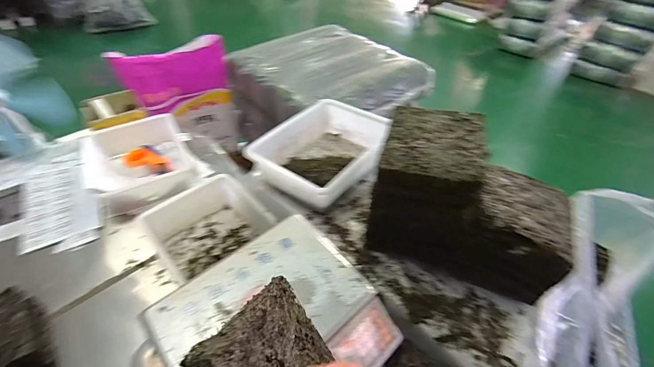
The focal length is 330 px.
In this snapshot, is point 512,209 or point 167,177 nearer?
point 512,209

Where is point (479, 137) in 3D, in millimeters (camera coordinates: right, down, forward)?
(283, -86, 608)

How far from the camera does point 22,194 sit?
3.326 ft

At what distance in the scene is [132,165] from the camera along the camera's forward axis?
108.7cm

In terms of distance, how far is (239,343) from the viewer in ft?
1.02

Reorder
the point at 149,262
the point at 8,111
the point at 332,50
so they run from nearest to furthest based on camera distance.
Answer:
the point at 149,262 → the point at 8,111 → the point at 332,50

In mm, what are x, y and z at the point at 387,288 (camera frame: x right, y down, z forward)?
(129, 221, 692)

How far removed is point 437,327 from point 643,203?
64.6cm

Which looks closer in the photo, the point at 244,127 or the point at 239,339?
the point at 239,339

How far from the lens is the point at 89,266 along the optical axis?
873 mm

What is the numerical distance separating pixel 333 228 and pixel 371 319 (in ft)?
0.86

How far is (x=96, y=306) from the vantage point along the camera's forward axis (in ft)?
2.60

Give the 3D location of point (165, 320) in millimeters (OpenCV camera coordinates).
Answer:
(-256, 217, 519)

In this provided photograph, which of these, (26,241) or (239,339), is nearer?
(239,339)

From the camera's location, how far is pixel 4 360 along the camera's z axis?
0.63 m

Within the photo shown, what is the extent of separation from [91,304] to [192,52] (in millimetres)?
1146

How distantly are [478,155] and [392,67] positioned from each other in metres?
1.05

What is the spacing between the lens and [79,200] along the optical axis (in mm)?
996

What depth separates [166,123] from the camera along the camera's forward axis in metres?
1.19

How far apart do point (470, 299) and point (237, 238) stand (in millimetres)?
623

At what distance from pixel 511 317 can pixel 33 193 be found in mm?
1348

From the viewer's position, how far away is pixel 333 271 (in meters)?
0.59

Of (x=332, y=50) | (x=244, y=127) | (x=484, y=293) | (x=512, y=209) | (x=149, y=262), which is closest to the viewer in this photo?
(x=512, y=209)
